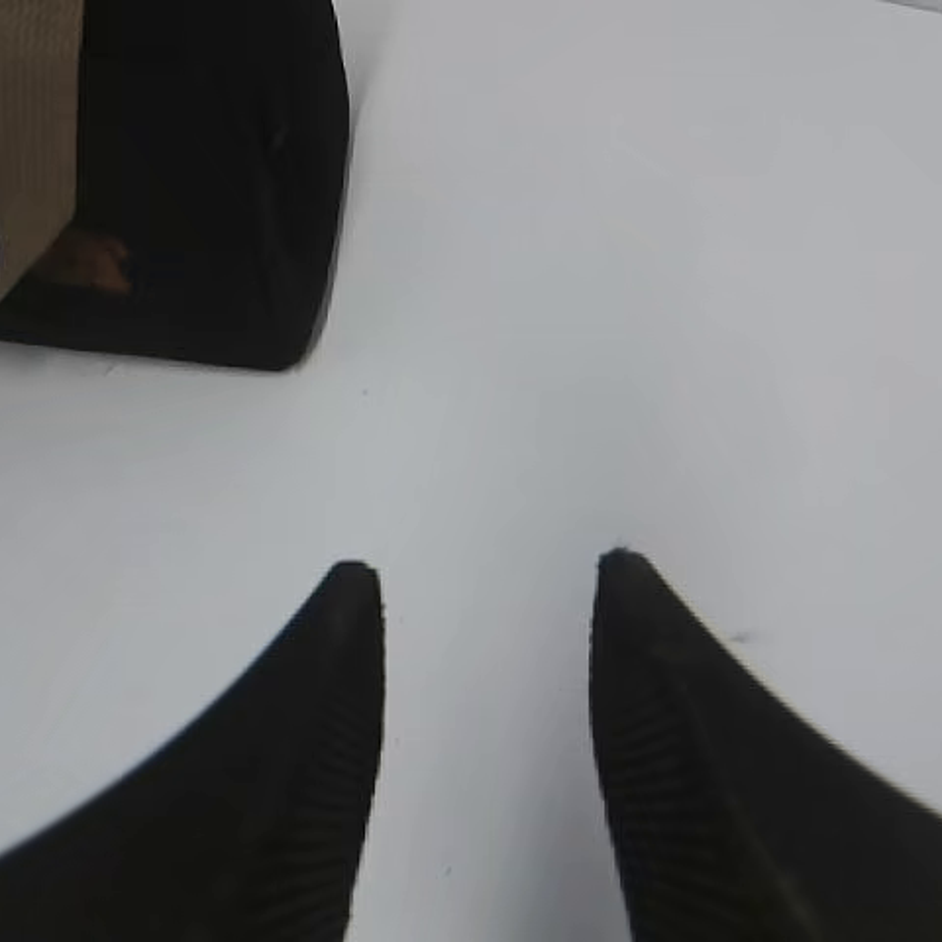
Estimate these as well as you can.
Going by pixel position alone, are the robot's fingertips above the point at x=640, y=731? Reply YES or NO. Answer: YES.
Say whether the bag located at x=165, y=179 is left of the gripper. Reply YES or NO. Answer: YES.
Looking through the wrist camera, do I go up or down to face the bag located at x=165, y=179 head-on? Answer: Up.
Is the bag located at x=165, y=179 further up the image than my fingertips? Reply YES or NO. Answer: YES.
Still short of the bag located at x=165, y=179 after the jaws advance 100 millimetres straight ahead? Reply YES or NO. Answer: YES.
